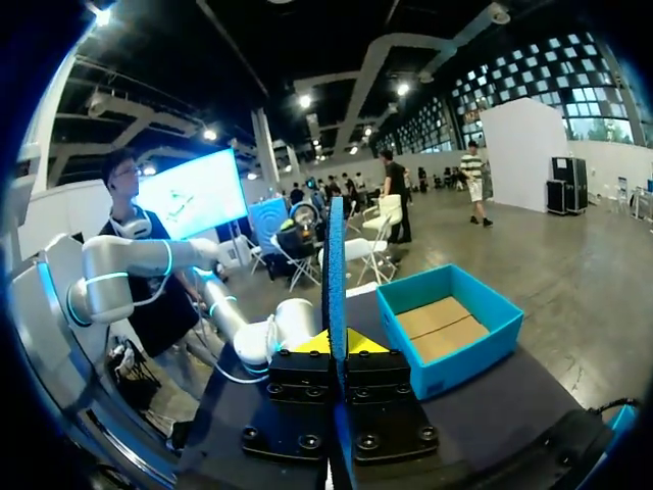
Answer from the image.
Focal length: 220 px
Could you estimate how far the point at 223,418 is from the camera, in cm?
Approximately 40.0 centimeters

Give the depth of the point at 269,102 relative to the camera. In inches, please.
Approximately 180.4 inches

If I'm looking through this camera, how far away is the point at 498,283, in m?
Approximately 1.847 meters

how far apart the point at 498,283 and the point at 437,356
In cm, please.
Approximately 196.7 centimeters

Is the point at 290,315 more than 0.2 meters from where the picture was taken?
Yes

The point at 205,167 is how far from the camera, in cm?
Approximately 148.6 centimeters

